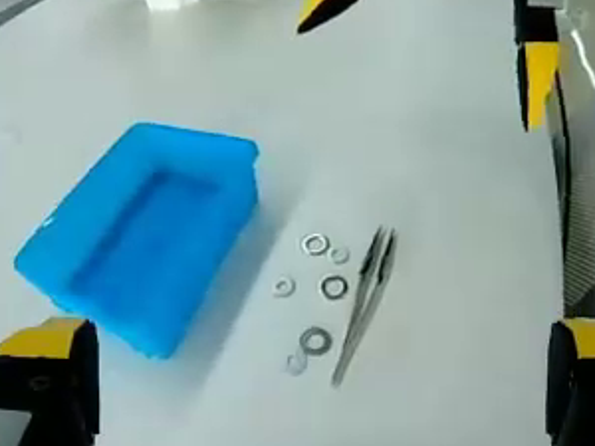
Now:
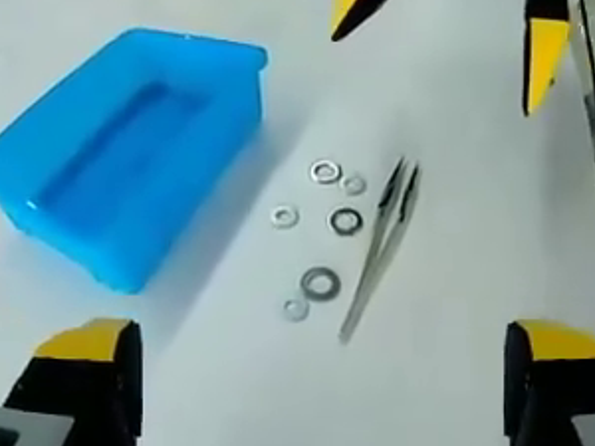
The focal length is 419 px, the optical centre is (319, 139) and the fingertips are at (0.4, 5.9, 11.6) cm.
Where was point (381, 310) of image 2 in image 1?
[367, 359]
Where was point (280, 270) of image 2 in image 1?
[281, 332]
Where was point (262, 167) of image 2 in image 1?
[262, 245]
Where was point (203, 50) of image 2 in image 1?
[202, 143]
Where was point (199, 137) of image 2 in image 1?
[205, 227]
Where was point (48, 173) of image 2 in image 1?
[78, 261]
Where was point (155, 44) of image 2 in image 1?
[160, 137]
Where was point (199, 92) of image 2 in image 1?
[201, 180]
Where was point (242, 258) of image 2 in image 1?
[250, 324]
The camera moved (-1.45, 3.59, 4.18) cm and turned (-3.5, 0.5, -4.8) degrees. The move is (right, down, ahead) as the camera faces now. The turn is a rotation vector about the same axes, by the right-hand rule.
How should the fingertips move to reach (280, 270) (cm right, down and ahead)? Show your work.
In image 1: (281, 332)
Lens distortion: too large to triangulate
Estimated depth ≈ 20.0 cm
Right of the camera ≈ -1.9 cm
Down from the camera ≈ 6.5 cm
Offset = (right, down, depth) - fingertips = (-1.9, 6.5, 20.0) - (0.4, 5.9, 11.6) = (-2.3, 0.6, 8.4) cm
Is that point where the fingertips would close? no
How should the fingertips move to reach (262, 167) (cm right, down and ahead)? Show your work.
In image 1: (262, 245)
Lens distortion: small
Corrected for the turn = (262, 245) rotated by (3.5, -0.5, 4.8) degrees = (252, 213)
Shift in y = 213 - 167 = 46 px
Pixels from centre = 213 - 139 = 74 px
Depth = (focal length * move down - pixels from centre * move ahead) / shift = (419 * 3.59 - 74 * 4.18) / 46 = (1504.21 - 309.32) / 46 = 1194.89 / 46 = 26.0 cm
Right of the camera = (x - centre x) * depth / focal length = (262 - 319) * 26.0 / 419 = -3.5 cm
Down from the camera = (y - centre y) * depth / focal length = (167 - 139) * 26.0 / 419 = 1.7 cm
Offset = (right, down, depth) - fingertips = (-3.5, 1.7, 26.0) - (0.4, 5.9, 11.6) = (-3.9, -4.2, 14.4) cm
Is that point where the fingertips would close? no
